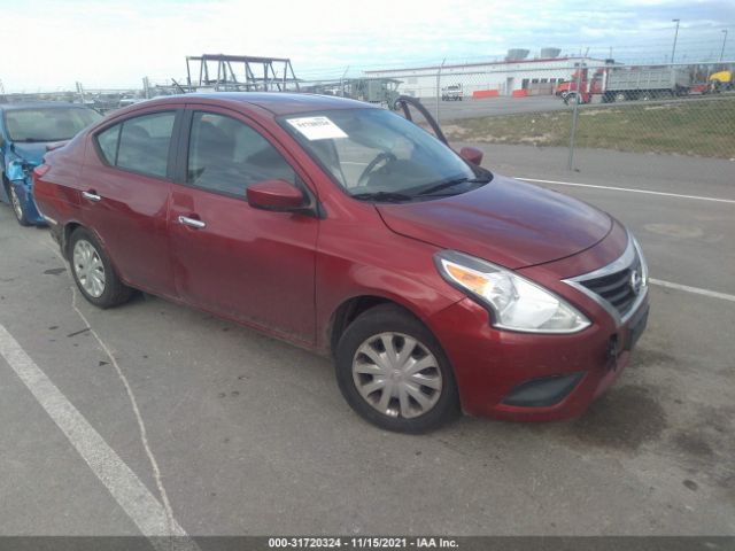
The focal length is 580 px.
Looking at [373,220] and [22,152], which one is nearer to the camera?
[373,220]

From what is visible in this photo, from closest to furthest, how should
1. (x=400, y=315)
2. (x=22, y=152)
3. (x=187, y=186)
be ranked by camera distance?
(x=400, y=315), (x=187, y=186), (x=22, y=152)

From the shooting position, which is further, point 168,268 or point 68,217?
point 68,217

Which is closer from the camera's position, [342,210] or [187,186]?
[342,210]

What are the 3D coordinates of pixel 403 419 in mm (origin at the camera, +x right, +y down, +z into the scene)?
(183, 728, 2918)

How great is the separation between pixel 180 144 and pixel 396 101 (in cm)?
215

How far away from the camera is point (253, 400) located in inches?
131

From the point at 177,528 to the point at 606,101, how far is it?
23.2m

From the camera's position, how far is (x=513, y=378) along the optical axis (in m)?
2.54

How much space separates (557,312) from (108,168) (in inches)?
133

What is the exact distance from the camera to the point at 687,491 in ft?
8.26

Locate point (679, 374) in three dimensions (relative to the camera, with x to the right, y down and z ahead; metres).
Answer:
(1.88, 0.60, 3.47)

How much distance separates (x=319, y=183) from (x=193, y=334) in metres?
1.76

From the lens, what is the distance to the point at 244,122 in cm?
342

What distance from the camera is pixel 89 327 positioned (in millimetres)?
4328

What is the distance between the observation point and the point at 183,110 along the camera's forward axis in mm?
3754

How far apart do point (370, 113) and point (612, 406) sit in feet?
7.93

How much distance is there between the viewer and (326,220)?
2.98 metres

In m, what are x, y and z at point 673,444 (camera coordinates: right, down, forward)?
(1.50, 0.83, 2.82)

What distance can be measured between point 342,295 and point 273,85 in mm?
16631

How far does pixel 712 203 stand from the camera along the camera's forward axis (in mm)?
7922

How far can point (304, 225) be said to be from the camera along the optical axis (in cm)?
305

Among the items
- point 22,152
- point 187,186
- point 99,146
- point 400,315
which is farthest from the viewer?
point 22,152
